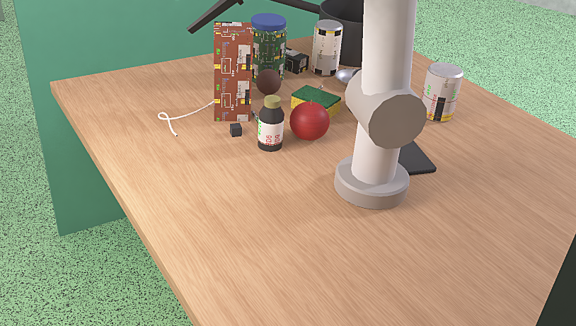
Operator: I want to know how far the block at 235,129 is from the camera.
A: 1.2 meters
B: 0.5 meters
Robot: A: 1.2 meters
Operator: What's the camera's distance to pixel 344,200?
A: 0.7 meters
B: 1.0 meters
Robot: B: 1.0 meters
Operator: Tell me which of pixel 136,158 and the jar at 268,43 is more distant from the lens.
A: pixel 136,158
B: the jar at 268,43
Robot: B: the jar at 268,43
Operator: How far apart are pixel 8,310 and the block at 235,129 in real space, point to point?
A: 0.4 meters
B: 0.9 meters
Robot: B: 0.9 meters
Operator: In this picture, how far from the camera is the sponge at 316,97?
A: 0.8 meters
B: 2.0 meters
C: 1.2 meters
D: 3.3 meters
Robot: C: 1.2 meters
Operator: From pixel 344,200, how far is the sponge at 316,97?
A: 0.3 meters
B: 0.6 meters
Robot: A: 0.3 meters
